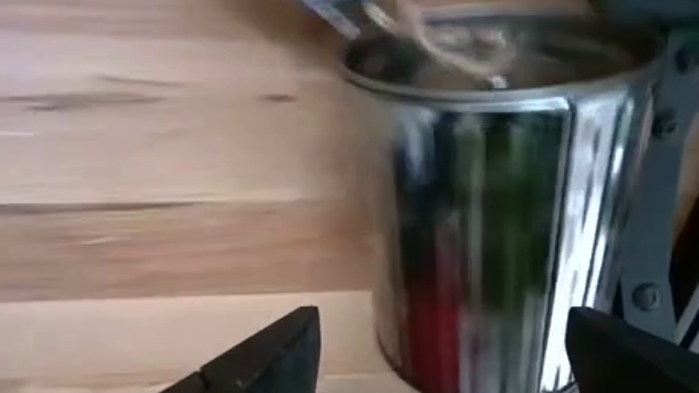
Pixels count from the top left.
which way to nudge the arm for the metal tin near [507, 163], left or right
A: left B: right
B
Along the gripper's pointing direction, how far is the fingertip plane from the metal tin near [507, 163]? No need to be exact.
2 cm.
